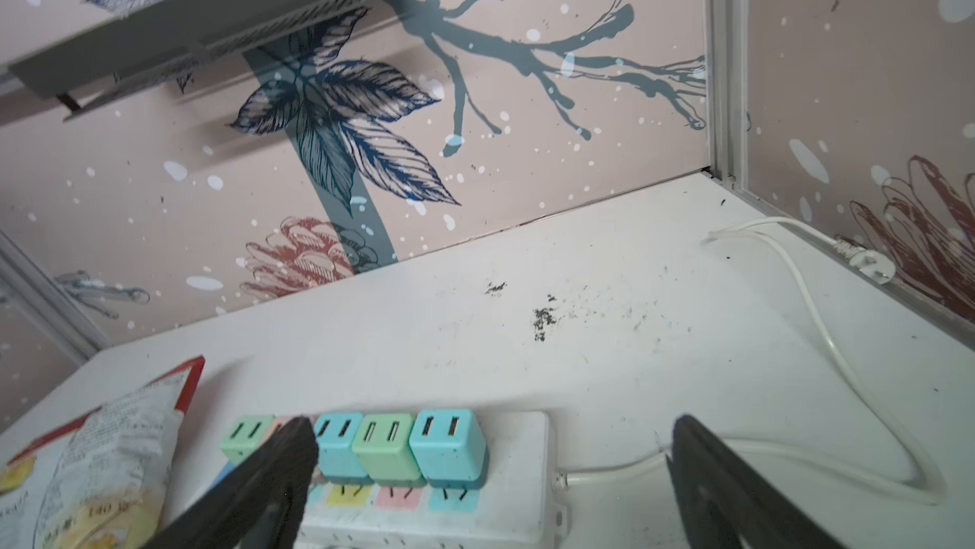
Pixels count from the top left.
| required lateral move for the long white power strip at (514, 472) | Right |
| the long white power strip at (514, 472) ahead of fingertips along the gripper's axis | 0.082 m |
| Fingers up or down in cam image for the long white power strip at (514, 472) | Down |
